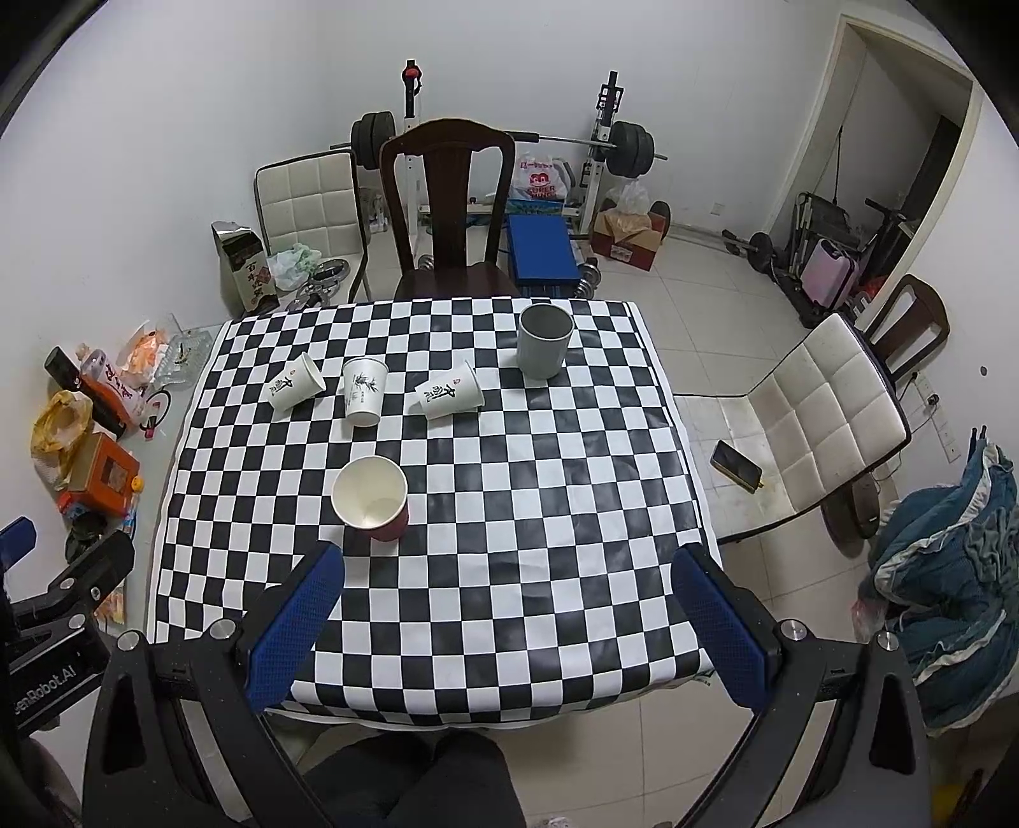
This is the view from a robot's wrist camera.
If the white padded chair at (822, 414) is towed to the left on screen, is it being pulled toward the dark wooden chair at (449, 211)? yes
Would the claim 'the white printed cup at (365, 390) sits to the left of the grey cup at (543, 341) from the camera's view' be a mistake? no
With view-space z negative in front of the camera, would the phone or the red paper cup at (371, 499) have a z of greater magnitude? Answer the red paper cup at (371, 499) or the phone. the phone
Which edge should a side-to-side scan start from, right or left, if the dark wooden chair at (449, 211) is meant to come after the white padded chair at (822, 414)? right
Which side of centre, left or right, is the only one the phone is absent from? left
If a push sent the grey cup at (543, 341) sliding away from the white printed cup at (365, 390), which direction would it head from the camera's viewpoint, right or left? right
